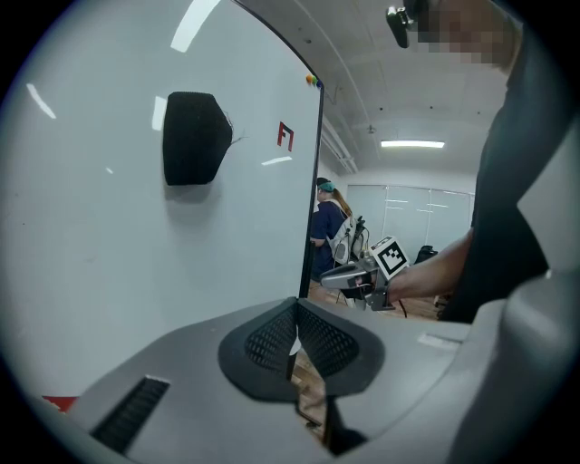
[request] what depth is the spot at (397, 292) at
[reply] 245 millimetres
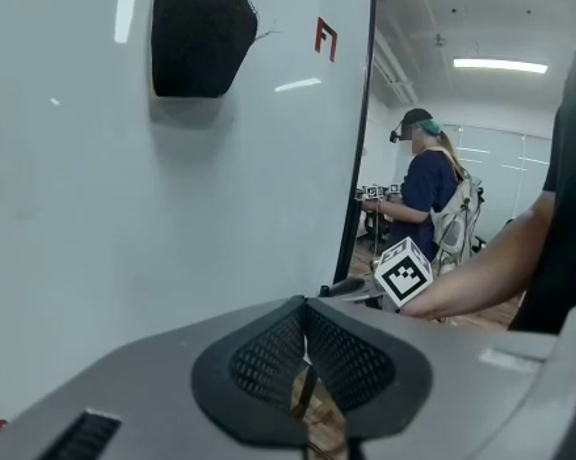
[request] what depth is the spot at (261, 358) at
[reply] 79 millimetres
